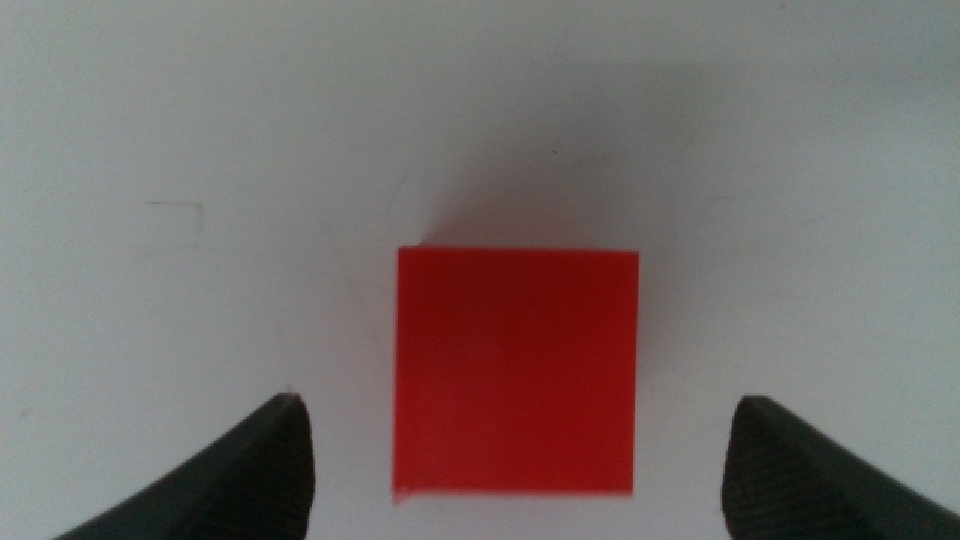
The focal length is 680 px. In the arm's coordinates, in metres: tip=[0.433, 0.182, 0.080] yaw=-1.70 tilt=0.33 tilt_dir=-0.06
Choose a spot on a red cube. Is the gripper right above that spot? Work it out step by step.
Red cube: pixel (516, 372)
Spot straight below the gripper: (514, 413)
Gap right in the picture ≈ 0.000 m
Gap up in the picture ≈ 0.009 m
Picture right, in the arm's axes = (cos(yaw), sin(yaw)) = (cos(-1.70), sin(-1.70)) = (-0.129, -0.992)
Picture up, in the arm's axes = (-sin(yaw), cos(yaw)) = (0.992, -0.129)
Move = gap right × picture right + gap up × picture up = 0.000 × (-0.129, -0.992) + 0.009 × (0.992, -0.129) = (0.009, -0.001) m
Goal = tip + move = (0.433, 0.182) + (0.009, -0.001) = (0.442, 0.181) m
Distance to move = √(0.009² + (-0.001)²) = 0.009 m
Lined up (within 0.02 m)? 0.009 < 0.02, so yes
